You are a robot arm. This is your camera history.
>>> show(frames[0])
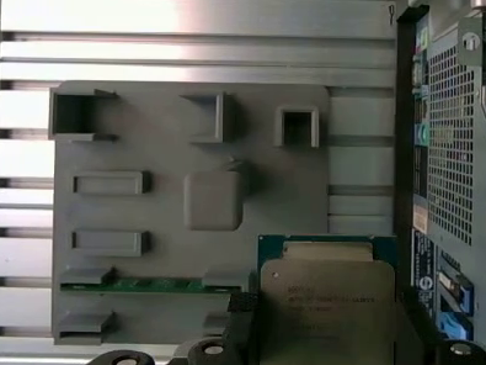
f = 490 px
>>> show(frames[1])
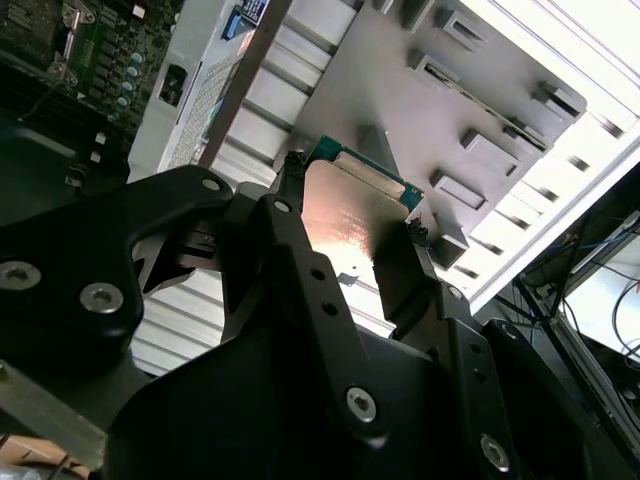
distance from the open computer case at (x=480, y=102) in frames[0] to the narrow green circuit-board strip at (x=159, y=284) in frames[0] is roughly 27.1 centimeters
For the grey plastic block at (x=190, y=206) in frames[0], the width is 2.9 centimeters.
